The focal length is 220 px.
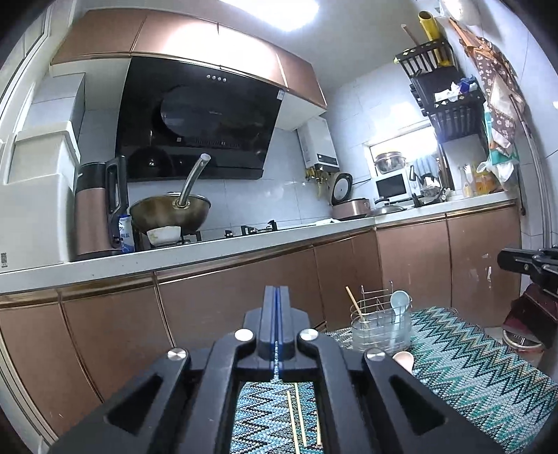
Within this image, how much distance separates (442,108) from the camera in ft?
2.535

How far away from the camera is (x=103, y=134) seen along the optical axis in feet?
2.630

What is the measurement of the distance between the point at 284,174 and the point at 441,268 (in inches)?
49.54

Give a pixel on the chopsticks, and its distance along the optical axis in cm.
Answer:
(292, 417), 27.2 cm

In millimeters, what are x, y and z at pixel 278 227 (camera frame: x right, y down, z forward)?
(-2, 0, 1485)

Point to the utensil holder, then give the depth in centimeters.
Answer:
[380,330], 39.2 centimeters

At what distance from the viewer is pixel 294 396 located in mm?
337

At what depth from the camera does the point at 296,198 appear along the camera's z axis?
5.413 ft

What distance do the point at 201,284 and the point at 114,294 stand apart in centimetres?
22.8

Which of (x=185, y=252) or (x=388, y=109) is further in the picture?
(x=388, y=109)

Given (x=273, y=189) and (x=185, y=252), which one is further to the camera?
(x=273, y=189)

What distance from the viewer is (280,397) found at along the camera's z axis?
338 millimetres

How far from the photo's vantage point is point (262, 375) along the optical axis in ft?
0.214

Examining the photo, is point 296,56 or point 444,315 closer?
point 444,315

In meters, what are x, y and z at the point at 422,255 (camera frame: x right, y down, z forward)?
(0.800, 0.149, 1.001)

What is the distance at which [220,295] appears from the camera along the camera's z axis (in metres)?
0.543

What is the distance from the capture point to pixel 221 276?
55.7cm

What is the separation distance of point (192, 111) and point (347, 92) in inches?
65.70

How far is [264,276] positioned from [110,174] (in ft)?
1.797
